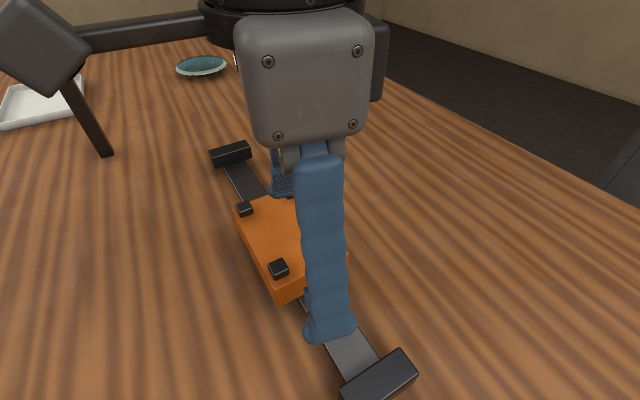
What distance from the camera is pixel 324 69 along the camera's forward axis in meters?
0.103

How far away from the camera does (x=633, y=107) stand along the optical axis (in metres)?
2.276

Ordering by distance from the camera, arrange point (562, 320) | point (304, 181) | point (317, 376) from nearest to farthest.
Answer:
point (304, 181) → point (317, 376) → point (562, 320)

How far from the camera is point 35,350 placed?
278mm

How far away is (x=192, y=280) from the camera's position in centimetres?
33.0

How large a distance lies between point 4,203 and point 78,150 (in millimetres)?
132

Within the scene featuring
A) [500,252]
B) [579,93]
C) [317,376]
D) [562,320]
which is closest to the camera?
[317,376]

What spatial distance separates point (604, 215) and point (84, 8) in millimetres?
3746

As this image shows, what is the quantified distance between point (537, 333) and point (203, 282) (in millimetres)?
333

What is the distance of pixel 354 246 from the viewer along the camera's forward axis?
1.183ft

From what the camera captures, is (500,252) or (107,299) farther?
(500,252)

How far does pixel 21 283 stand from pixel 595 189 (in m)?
0.726

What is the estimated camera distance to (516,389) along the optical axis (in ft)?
0.823

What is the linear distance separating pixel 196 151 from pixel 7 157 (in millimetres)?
311

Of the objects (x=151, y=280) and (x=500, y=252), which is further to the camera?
(x=500, y=252)

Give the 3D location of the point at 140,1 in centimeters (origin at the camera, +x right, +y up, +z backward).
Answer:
(-167.2, 184.9, -283.2)

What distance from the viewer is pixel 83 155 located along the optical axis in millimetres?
505

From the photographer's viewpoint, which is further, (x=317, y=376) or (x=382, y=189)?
(x=382, y=189)

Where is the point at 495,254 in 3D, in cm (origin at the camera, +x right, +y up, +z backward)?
(20.2, -6.3, -34.9)

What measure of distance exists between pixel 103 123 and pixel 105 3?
120.92 inches

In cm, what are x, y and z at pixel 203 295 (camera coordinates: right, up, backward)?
(-12.1, -9.9, -31.7)

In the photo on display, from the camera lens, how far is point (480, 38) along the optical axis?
10.336 feet

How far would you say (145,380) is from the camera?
0.259 meters
